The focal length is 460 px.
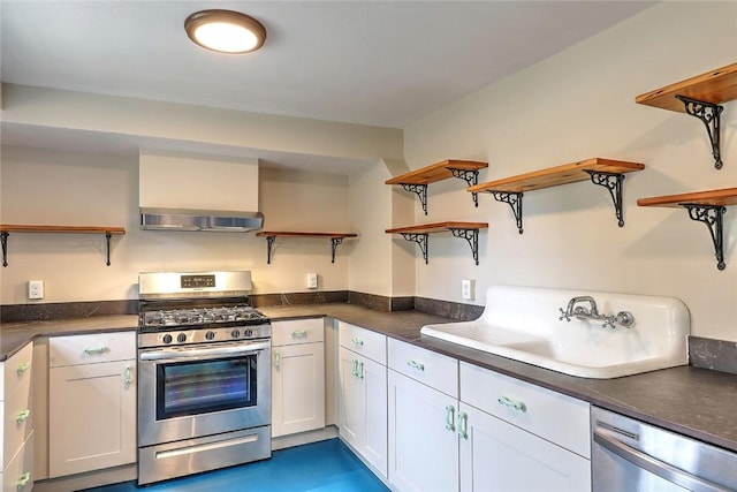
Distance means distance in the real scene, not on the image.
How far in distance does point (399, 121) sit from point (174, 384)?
2233 millimetres

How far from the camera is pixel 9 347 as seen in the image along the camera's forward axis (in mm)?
2057

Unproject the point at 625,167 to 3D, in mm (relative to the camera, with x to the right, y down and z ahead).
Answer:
(983, -299, 1744)

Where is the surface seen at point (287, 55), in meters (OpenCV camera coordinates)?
(-0.38, -0.90, 2.16)

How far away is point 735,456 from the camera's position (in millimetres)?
983

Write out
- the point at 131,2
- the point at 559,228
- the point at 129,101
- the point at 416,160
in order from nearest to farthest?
the point at 131,2, the point at 559,228, the point at 129,101, the point at 416,160

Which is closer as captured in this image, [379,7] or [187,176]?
[379,7]

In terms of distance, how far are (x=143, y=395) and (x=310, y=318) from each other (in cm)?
106

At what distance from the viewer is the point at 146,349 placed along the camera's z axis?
258 cm

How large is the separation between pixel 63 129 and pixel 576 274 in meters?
2.80

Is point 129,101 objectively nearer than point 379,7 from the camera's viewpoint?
No

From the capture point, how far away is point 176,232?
10.7 ft

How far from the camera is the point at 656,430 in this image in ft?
3.71

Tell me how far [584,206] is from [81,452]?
9.35 feet

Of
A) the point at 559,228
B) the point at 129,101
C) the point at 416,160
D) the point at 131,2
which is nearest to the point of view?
the point at 131,2

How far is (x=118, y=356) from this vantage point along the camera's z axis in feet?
8.33

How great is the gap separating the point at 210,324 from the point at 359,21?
6.15 ft

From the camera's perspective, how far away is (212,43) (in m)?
1.97

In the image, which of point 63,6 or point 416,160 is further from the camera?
point 416,160

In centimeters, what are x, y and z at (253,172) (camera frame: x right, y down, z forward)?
(-82, -52, 325)

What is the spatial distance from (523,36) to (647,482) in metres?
1.74

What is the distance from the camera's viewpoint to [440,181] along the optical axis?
9.86 feet

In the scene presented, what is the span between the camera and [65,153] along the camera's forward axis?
2.98 metres
